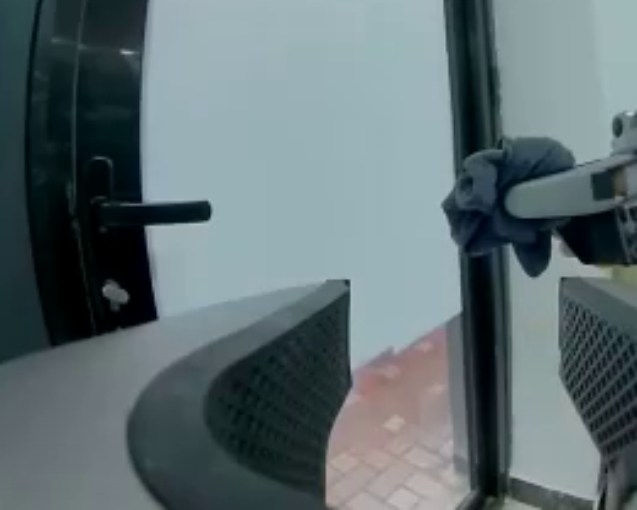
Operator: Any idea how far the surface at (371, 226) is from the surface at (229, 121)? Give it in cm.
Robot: That's roughly 32 cm.
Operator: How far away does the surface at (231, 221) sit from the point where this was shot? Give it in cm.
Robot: It's roughly 54 cm from the lens.
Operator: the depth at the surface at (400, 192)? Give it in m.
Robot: 0.73 m.
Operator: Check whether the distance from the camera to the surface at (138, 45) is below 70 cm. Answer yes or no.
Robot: Yes
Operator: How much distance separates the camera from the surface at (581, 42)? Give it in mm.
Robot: Around 597 mm.
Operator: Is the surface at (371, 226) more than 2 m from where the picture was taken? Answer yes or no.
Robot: No
